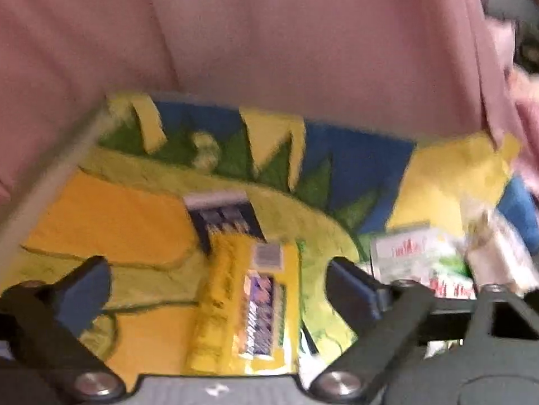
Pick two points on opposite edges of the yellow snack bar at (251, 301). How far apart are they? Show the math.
True size: about 5.1 cm
Endpoints: (198, 298), (299, 305)
Apparent size = sqrt((299 - 198)^2 + (305 - 298)^2) = 101 px
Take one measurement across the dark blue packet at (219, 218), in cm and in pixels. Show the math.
True size: about 4.3 cm
Endpoints: (193, 225), (253, 210)
Apparent size = sqrt((253 - 193)^2 + (225 - 210)^2) = 62 px
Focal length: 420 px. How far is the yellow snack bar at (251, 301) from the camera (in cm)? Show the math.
Distance from the camera = focal length * true size / apparent size = 420 * 5.1 / 101 = 21.2 cm
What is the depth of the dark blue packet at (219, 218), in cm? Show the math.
Distance from the camera = focal length * true size / apparent size = 420 * 4.3 / 62 = 29.1 cm
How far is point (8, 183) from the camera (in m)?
0.290
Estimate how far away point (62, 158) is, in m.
0.297
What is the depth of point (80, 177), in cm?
30.9
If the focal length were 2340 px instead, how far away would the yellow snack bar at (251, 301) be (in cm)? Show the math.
Distance from the camera = focal length * true size / apparent size = 2340 * 5.1 / 101 = 118.2 cm
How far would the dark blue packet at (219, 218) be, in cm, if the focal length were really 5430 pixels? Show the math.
Distance from the camera = focal length * true size / apparent size = 5430 * 4.3 / 62 = 376.6 cm
